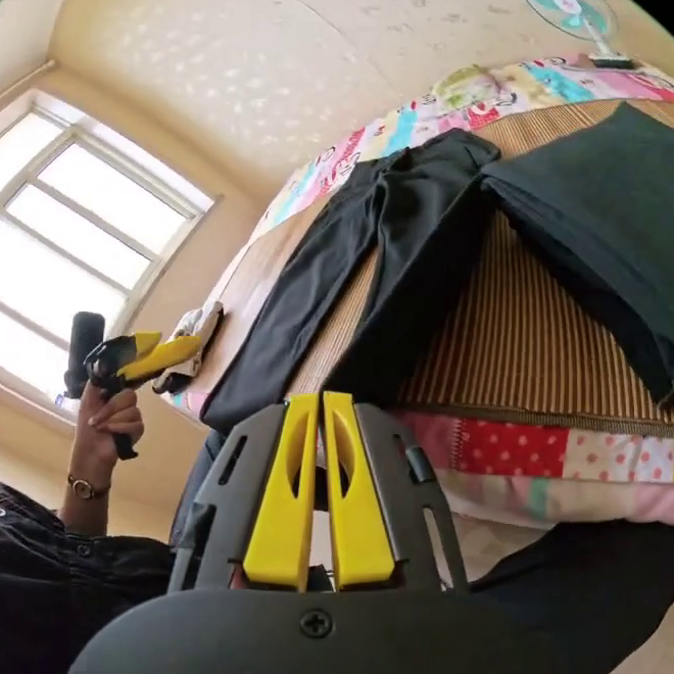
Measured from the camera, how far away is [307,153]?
1645mm

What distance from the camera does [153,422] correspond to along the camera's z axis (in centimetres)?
146.6

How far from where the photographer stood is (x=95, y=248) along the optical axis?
1.455m

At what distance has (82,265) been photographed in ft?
4.507

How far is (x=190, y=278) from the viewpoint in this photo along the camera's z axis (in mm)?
1706

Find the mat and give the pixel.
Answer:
[520, 342]

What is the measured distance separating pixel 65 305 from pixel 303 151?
5.686ft

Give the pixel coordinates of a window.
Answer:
[30, 240]

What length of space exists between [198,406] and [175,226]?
180.1cm

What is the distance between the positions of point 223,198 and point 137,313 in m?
1.014

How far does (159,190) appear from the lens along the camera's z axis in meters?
1.760

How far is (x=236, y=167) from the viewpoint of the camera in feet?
6.118

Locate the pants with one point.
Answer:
(410,228)

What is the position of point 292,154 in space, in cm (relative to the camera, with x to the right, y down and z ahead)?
(-25.4, -117.8, 167.7)

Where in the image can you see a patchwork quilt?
[602, 460]

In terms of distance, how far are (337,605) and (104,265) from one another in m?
2.156

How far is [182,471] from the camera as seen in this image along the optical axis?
158.2cm

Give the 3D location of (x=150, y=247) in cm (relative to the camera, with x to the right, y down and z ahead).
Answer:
(-125.8, -68.3, 172.9)
